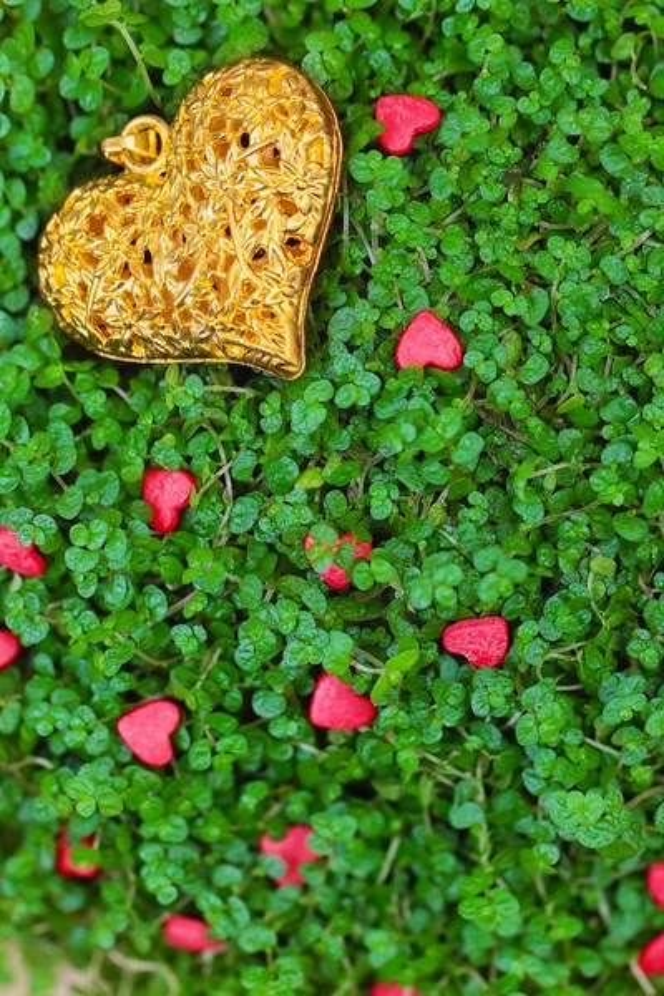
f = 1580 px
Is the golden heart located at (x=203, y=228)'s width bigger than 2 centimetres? Yes.
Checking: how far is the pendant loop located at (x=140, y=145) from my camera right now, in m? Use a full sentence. Looking through the camera, the pendant loop located at (x=140, y=145) is about 0.21 metres away.
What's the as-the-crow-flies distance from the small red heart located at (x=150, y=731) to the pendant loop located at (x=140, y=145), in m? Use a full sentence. The actual distance between the small red heart located at (x=150, y=731) and the pendant loop located at (x=140, y=145) is close to 0.08 metres.
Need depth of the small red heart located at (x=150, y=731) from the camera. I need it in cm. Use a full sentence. From the viewpoint of this photo, the small red heart located at (x=150, y=731) is 21 centimetres away.
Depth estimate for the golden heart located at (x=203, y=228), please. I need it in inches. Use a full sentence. The z-distance from the camera to the golden heart located at (x=203, y=228) is 8 inches.
